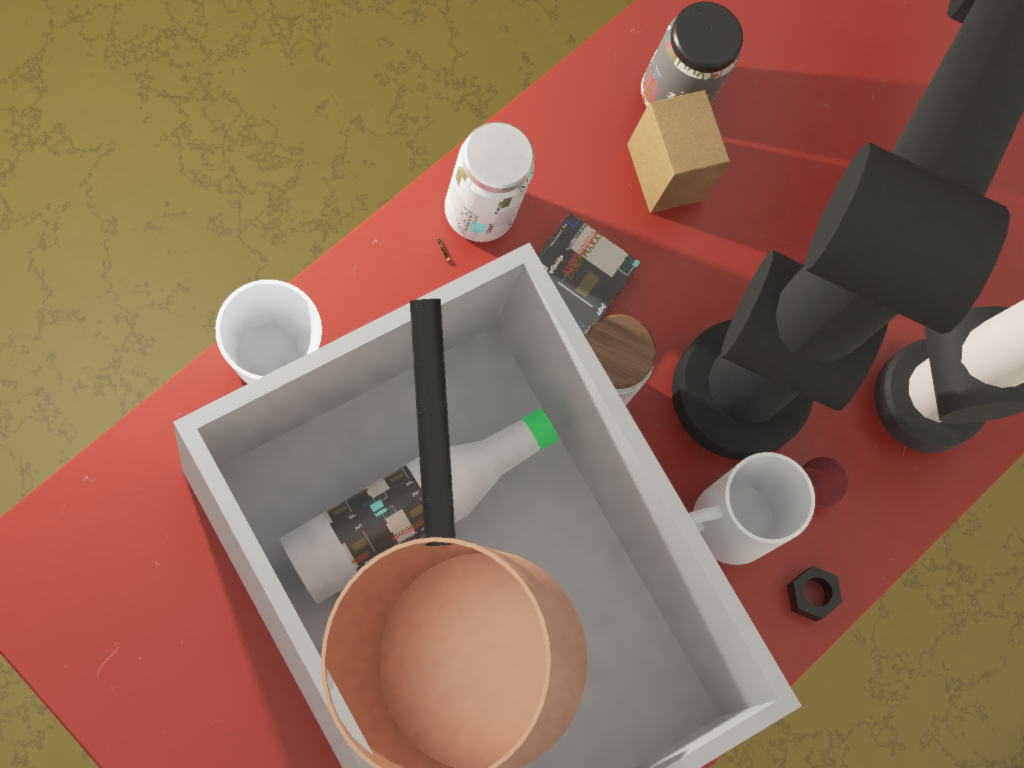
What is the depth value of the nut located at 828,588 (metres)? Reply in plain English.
Roughly 1.47 m from the viewpoint.

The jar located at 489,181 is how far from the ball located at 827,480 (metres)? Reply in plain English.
0.38 m or so.

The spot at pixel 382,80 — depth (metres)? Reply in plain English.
2.39 m.

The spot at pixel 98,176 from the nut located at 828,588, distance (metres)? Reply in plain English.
About 1.24 m, straight-line.

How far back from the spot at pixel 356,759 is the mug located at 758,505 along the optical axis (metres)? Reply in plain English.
Looks like 0.26 m.

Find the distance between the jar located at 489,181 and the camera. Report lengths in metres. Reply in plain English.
Looks like 1.39 m.

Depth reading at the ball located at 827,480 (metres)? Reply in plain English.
It's about 1.46 m away.

